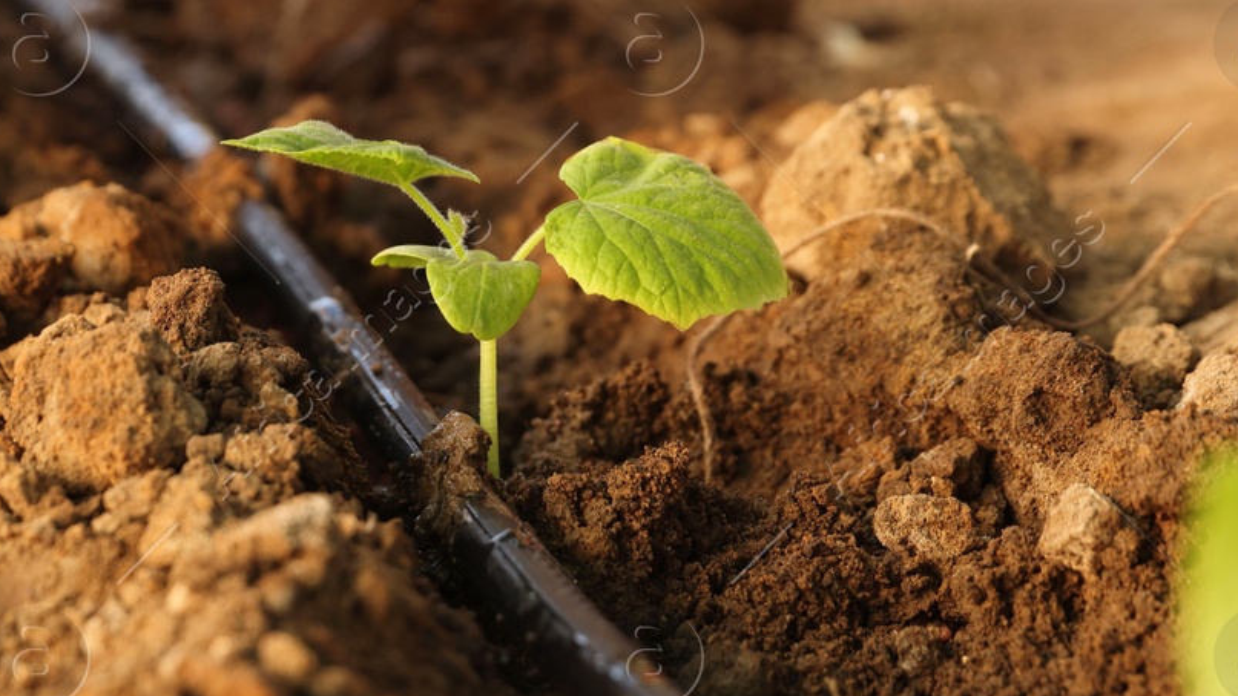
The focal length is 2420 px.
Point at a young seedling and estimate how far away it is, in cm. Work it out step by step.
Pixel: (591, 233)
Opposite edges: (229, 146), (783, 269)
Apparent size = √((783 - 229)² + (269 - 146)²) = 567 px
Actual size ≈ 13.2 cm
Distance from the camera = focal length · actual size / apparent size = 2420 · 13.2 / 567 = 56.3 cm
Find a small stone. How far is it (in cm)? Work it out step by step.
Pixel: (910, 180)
Opposite edges: (773, 177), (1051, 195)
Apparent size = √((1051 - 773)² + (195 - 177)²) = 279 px
Actual size ≈ 7.3 cm
Distance from the camera = focal length · actual size / apparent size = 2420 · 7.3 / 279 = 63.3 cm
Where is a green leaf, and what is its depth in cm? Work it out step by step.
Pixel: (352, 152)
Opposite edges: (230, 140), (479, 177)
Apparent size = √((479 - 230)² + (177 - 140)²) = 252 px
Actual size ≈ 6.0 cm
Distance from the camera = focal length · actual size / apparent size = 2420 · 6.0 / 252 = 57.6 cm
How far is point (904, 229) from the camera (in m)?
0.63
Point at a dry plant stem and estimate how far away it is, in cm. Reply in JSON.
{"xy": [1122, 293], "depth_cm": 63.5}
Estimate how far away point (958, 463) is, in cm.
55.6
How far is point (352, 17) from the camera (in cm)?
84.1
